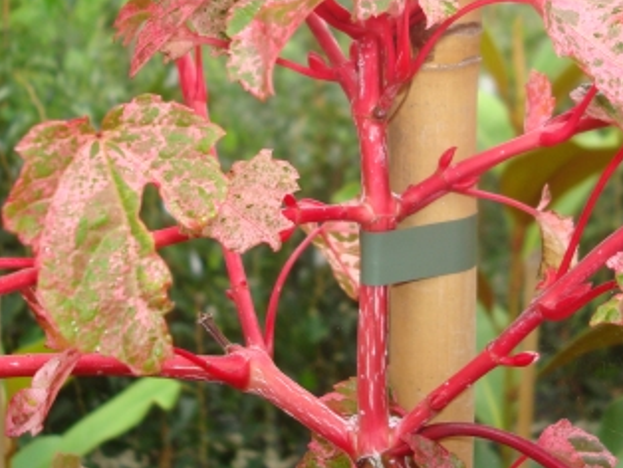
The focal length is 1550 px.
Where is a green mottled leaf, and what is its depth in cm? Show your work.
Pixel: (108, 221)
Opposite edges: (88, 351), (137, 98)
Span in the image = sqrt((137 - 88)^2 + (351 - 98)^2) = 258 px
Real span: about 4.3 cm
Distance from the camera = focal length * real span / span in the image = 1550 * 4.3 / 258 = 25.8 cm
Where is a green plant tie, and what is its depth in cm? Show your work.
Pixel: (419, 252)
Opposite edges: (362, 264), (475, 240)
Span in the image = sqrt((475 - 362)^2 + (264 - 240)^2) = 116 px
Real span: about 2.4 cm
Distance from the camera = focal length * real span / span in the image = 1550 * 2.4 / 116 = 32.1 cm
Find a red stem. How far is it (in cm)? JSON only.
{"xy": [532, 455], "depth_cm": 29.8}
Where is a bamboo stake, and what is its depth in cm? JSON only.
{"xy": [437, 110], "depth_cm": 32.5}
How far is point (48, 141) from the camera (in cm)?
26.4
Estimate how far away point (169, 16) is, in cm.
28.8
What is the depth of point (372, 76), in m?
0.305
